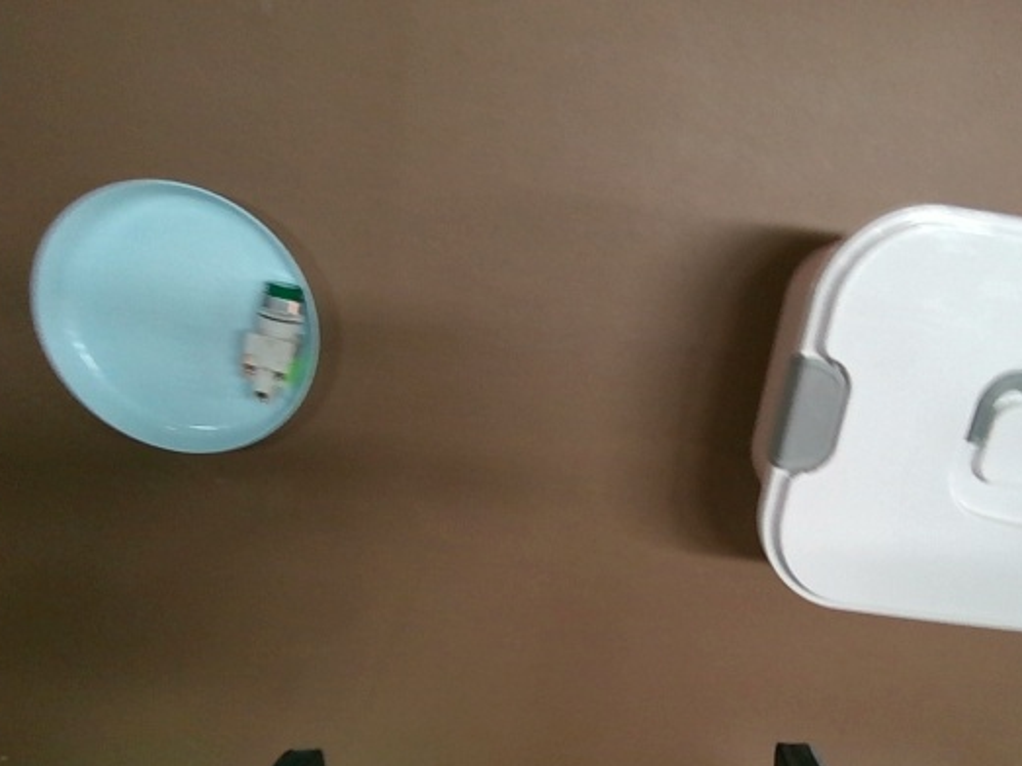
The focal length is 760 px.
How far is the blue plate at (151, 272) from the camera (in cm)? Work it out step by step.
Physical size ≈ 18.1 cm
Edges: (104, 421), (244, 211)
Size in pixels = √((244 - 104)² + (421 - 211)²) = 252 px
Distance from the camera = focal length × physical size / size in pixels = 760 × 18.1 / 252 = 54.6 cm
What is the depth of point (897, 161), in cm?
52.3
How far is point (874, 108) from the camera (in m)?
0.511
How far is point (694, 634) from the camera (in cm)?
64.1
